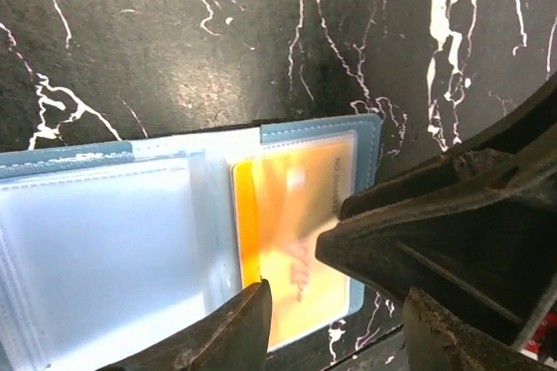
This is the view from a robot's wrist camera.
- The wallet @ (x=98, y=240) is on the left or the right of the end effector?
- left
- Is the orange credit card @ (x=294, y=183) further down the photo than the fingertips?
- no
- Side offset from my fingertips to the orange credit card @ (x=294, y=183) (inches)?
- 0.7 in left
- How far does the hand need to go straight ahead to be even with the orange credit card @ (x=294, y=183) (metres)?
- 0.047 m
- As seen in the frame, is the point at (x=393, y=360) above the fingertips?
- no
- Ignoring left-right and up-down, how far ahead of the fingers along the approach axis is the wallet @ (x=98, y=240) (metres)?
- 0.008 m
